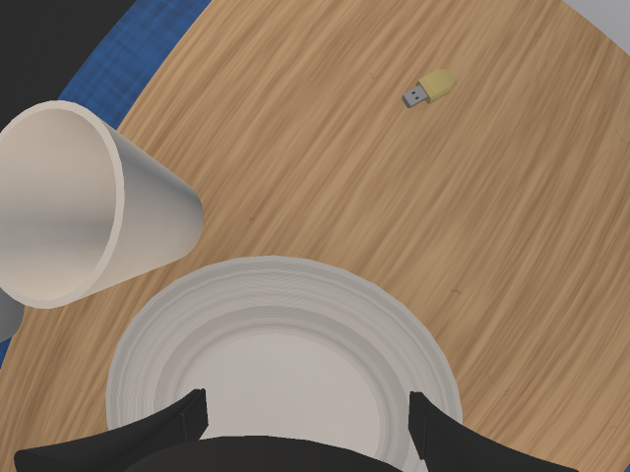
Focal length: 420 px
(1) How far off is the spot at (415, 106) from whoever took this picture? Round it. Don't use digits.
Solution: nine inches
(2) Compute the depth of the cup @ (72, 207) in camera coordinates. Round it. Don't use digits.
Solution: seven inches
(3) At what distance from the camera does the plate @ (283, 357) appear? Round it. Don't use digits.
Solution: nine inches
(4) Compute the norm of the vector from the cup @ (72, 207) to the spot at (415, 106). Round it. Don't use digits.
Solution: seven inches
(5) Find the distance between the plate @ (283, 357) and the plug @ (430, 88). Round it. Don't use digits.
Solution: seven inches
(6) Say the depth of the plug @ (430, 88). Round it. Don't use digits.
Solution: eight inches
(7) How far are the spot at (556, 42) and the spot at (426, 248) from each other? Round it. Don't use digits.
Solution: six inches
(8) I want to know how far the spot at (73, 319) is from the spot at (259, 17). Round it. Don't use digits.
Solution: nine inches
